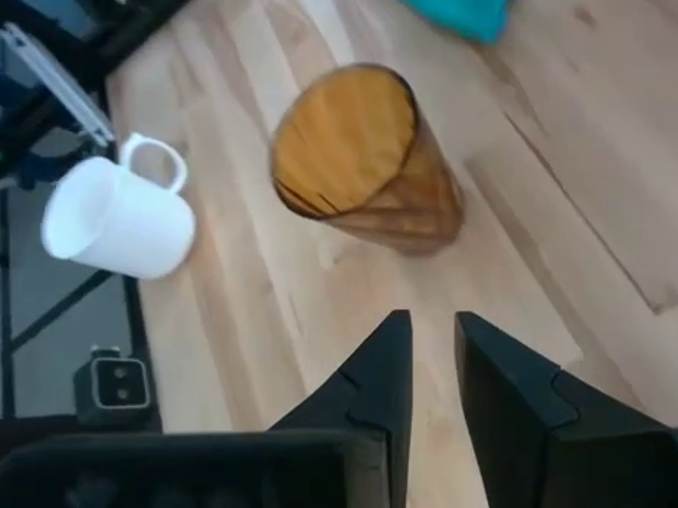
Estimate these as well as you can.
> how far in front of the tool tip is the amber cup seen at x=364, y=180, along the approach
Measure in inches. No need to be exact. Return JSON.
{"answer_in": 9}
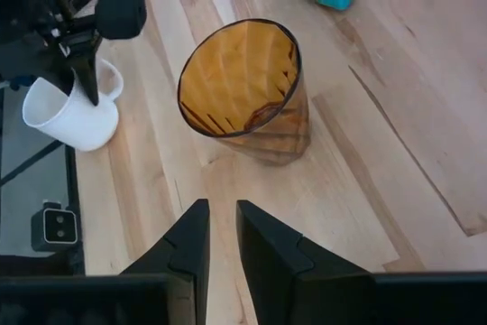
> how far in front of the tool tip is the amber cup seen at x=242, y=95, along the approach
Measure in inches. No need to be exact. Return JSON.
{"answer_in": 7}
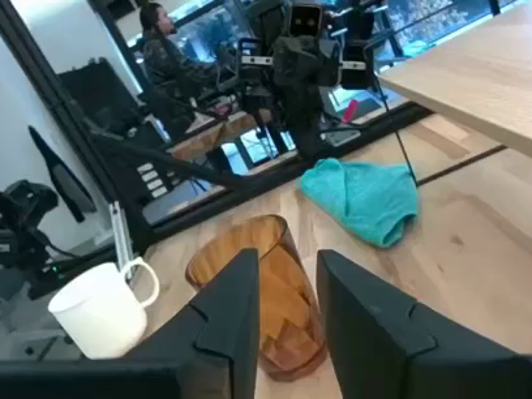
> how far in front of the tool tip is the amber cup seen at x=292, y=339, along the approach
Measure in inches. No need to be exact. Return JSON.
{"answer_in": 7}
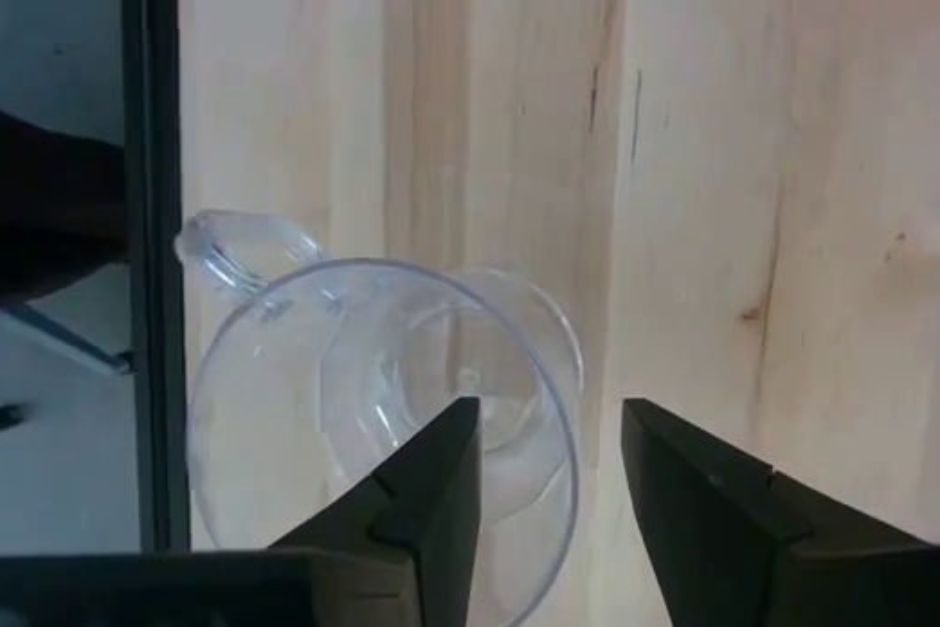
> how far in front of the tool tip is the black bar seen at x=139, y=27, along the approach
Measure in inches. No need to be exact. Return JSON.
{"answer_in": 4}
